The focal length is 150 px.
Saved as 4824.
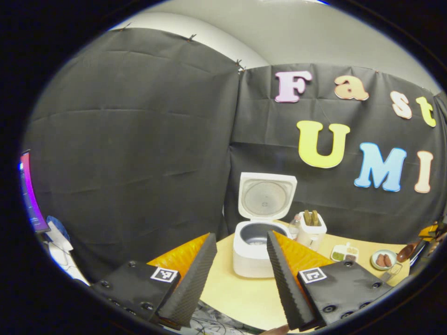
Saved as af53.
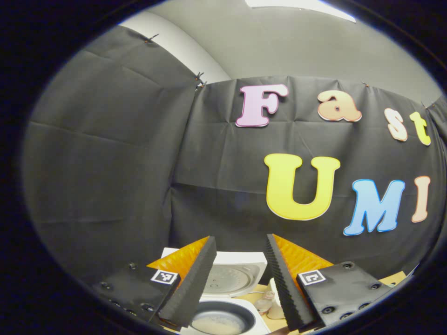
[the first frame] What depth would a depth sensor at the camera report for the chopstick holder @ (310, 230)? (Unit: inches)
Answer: It's about 21.9in away.
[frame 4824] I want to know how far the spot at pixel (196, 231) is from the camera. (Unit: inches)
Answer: 42.7in or so.
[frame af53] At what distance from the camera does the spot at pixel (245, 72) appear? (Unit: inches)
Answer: The camera is 95.1in from the spot at pixel (245, 72).
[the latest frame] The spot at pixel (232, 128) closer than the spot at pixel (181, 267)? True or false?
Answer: false
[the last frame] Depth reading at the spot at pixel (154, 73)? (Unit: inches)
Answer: Close to 26.6in.
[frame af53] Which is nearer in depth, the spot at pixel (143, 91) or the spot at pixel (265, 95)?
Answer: The spot at pixel (143, 91), it seems.
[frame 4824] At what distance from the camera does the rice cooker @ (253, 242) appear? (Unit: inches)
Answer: I'd say 25.9in.
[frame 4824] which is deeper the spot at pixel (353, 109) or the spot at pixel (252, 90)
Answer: I think the spot at pixel (252, 90).
